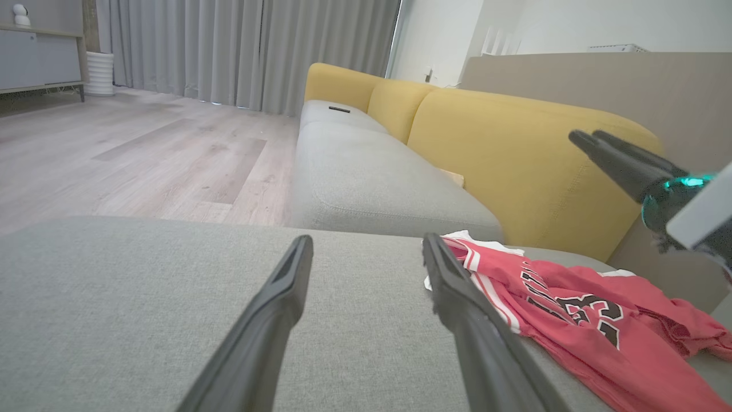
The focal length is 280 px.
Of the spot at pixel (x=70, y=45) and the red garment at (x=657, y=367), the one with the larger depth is the spot at pixel (x=70, y=45).
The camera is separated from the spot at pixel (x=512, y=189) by 83.5 cm.
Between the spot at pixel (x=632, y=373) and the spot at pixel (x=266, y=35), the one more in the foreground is the spot at pixel (x=632, y=373).
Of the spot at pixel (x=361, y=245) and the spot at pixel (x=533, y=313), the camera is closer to the spot at pixel (x=533, y=313).
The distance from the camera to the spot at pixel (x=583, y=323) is 30.1 cm.
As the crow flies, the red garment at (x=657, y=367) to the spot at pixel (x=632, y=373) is 5.2 cm.
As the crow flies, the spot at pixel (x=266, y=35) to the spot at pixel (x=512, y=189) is 335.5 cm.
